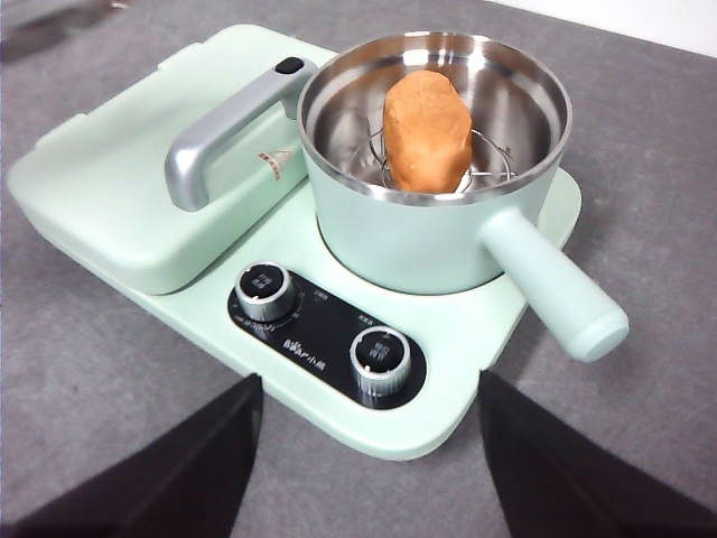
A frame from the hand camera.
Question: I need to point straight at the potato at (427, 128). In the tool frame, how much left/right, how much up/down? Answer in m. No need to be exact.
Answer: Move 0.03 meters to the right and 0.04 meters up.

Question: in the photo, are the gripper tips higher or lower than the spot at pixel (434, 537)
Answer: In the photo, the gripper tips appear higher than the spot at pixel (434, 537).

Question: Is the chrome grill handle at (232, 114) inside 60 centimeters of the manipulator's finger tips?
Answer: yep

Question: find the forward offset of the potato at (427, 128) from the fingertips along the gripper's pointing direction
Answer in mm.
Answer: 195 millimeters or so.

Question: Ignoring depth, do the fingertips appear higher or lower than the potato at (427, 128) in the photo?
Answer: In the photo, the fingertips appear lower than the potato at (427, 128).

